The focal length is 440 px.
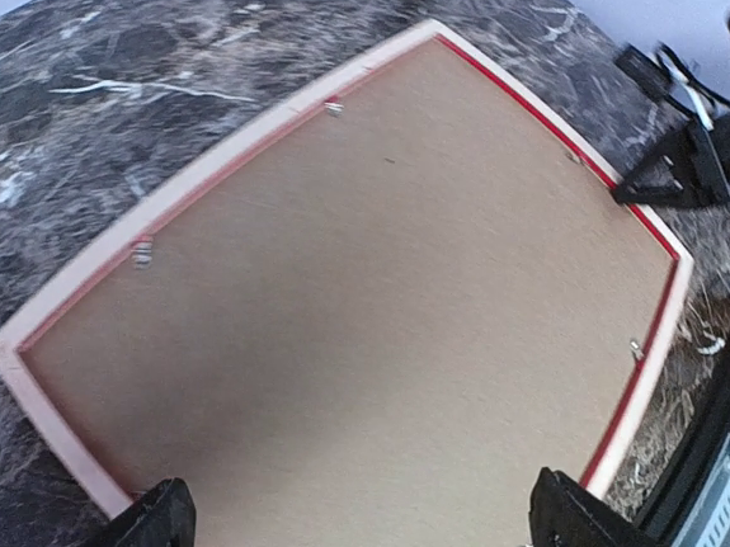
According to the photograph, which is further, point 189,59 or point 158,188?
point 189,59

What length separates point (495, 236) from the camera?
30.1 centimetres

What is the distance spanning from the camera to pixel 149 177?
0.26m

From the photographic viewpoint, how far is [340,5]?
1.195 ft

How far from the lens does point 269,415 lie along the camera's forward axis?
0.22 meters

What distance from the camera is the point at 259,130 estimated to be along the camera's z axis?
28.6 centimetres

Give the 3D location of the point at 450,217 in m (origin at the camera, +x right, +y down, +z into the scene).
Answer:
(0.059, -0.039, 0.297)

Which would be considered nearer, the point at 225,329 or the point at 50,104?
the point at 225,329

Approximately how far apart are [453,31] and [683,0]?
0.40 m

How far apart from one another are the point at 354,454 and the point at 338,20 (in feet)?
1.17

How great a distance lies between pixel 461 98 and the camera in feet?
1.14

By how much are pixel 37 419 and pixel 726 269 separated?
626 millimetres

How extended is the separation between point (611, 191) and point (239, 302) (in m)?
0.33

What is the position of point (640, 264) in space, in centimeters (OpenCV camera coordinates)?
(24.3, -0.8, 33.2)

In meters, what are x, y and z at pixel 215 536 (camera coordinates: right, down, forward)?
(-0.078, 0.139, 0.192)

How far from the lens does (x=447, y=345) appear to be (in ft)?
0.86

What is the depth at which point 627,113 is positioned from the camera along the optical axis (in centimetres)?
42.0

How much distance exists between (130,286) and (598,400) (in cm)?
32.0

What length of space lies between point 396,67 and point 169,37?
19.7cm

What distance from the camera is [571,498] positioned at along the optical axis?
0.07 metres

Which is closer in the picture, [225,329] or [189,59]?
[225,329]
